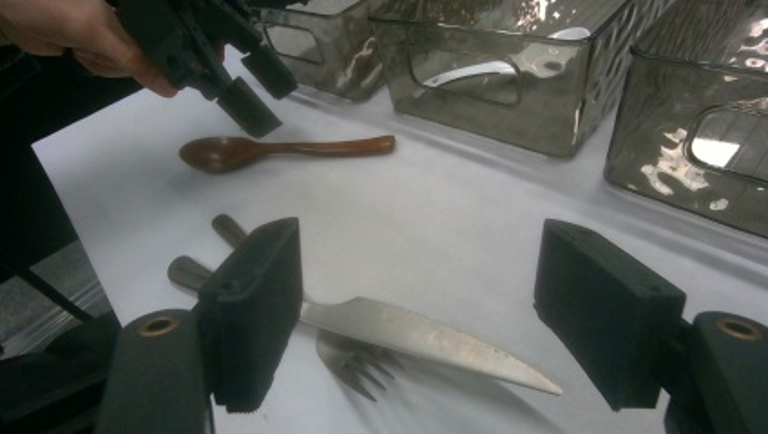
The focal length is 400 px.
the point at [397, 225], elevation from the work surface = 0.00 m
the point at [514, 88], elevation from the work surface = 0.05 m
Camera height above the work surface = 0.18 m
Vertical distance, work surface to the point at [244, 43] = 0.08 m
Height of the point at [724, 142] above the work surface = 0.05 m
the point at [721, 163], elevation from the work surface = 0.04 m
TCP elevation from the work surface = 0.09 m
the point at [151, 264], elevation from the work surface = 0.00 m
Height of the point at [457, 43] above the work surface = 0.07 m
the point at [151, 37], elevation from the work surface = 0.11 m
